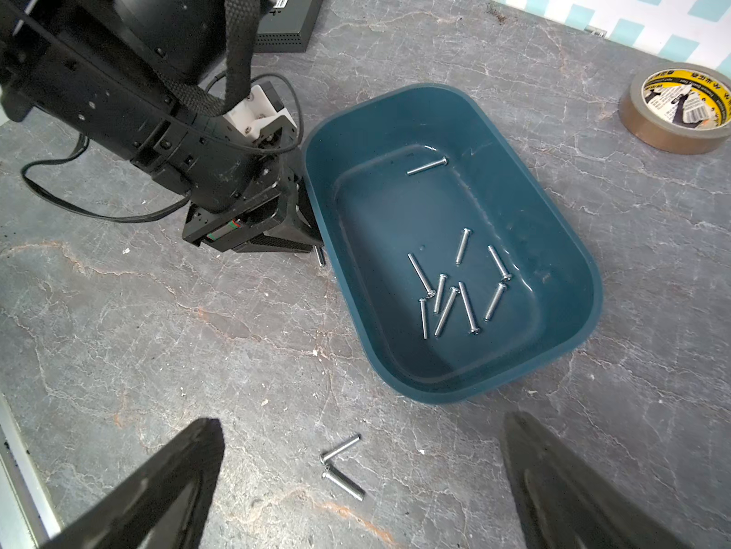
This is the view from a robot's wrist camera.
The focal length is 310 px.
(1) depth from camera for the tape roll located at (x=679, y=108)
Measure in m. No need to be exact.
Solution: 0.31
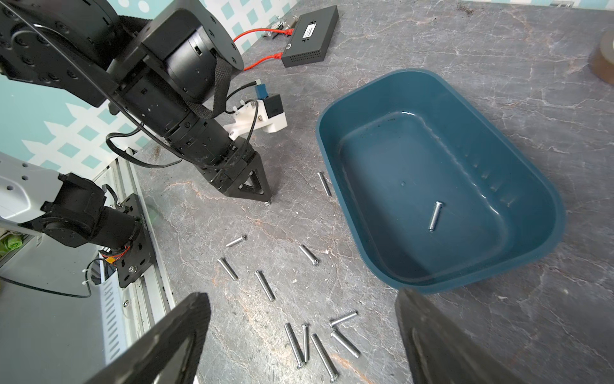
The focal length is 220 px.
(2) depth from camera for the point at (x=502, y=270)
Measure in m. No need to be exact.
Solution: 0.16
